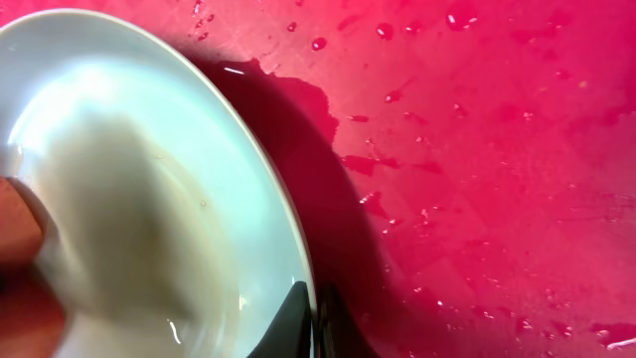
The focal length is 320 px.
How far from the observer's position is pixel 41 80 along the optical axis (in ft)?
0.406

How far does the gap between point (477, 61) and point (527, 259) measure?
51mm

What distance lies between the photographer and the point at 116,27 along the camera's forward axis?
104 mm

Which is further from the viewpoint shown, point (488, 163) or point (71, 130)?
point (71, 130)

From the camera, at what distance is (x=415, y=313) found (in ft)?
0.298

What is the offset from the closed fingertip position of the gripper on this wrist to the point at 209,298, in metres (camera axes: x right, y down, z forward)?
(-0.037, 0.007, 0.017)

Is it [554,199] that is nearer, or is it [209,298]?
[554,199]

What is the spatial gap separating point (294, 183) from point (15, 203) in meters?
0.130

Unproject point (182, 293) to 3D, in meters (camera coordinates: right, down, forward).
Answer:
(-0.047, 0.042, 0.115)

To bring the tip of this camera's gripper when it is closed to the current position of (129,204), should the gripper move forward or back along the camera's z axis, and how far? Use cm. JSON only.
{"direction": "forward", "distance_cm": 2.4}

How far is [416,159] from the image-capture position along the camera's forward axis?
8.6 cm

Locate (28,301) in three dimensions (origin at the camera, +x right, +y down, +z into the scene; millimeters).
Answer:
(-119, 51, 132)

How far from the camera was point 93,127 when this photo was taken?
0.398ft

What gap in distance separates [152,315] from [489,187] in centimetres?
12.4

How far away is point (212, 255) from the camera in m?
0.108

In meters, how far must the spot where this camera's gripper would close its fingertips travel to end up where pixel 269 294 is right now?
0.016

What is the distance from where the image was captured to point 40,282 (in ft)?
0.453

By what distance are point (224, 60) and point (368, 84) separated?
4.7 centimetres

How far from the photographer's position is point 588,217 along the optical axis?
0.075m

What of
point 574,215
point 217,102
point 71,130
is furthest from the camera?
point 71,130

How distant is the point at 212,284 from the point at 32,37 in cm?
10.9

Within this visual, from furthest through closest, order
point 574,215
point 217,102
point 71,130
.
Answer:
point 71,130 → point 217,102 → point 574,215

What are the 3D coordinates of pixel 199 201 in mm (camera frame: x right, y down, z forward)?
(-39, 8, 107)

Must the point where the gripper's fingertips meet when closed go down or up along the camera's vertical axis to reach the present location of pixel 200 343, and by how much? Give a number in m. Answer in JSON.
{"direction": "down", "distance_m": 0.025}

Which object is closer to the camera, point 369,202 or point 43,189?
point 369,202

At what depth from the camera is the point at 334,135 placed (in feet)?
0.306

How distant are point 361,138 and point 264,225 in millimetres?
39
